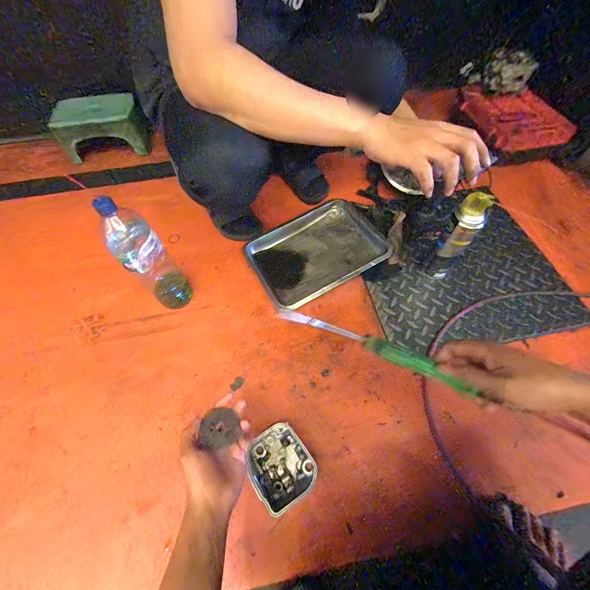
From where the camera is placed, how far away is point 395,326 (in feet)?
2.204

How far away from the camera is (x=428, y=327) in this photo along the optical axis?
2.180 ft

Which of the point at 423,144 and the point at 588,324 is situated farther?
the point at 588,324

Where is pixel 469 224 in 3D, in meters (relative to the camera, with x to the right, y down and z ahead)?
(0.363, -0.147, 0.576)

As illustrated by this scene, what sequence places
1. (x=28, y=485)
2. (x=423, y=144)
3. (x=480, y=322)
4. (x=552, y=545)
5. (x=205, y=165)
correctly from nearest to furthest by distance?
1. (x=423, y=144)
2. (x=552, y=545)
3. (x=28, y=485)
4. (x=480, y=322)
5. (x=205, y=165)

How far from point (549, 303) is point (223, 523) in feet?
2.790

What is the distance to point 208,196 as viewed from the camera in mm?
809

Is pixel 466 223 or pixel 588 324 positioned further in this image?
pixel 588 324

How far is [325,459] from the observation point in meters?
0.544

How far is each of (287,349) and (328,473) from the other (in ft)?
0.835

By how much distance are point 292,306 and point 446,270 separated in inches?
16.51

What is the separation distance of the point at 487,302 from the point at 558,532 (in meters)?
0.446

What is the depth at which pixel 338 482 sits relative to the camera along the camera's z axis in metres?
0.520

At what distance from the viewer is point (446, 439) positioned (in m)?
0.557

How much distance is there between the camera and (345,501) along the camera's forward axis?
19.78 inches

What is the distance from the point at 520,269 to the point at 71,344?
1.155 metres

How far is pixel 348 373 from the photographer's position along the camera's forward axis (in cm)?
61.5

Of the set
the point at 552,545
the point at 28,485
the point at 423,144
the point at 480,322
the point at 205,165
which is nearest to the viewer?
the point at 423,144

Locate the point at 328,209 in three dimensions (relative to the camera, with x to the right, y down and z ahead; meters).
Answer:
(0.101, -0.260, 0.841)

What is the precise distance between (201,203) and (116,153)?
524 mm

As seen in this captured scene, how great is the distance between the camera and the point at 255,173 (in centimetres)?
86.6

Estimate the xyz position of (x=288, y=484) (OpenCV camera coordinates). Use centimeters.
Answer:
(-1.2, 34.4, 50.1)

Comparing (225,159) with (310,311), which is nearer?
(310,311)
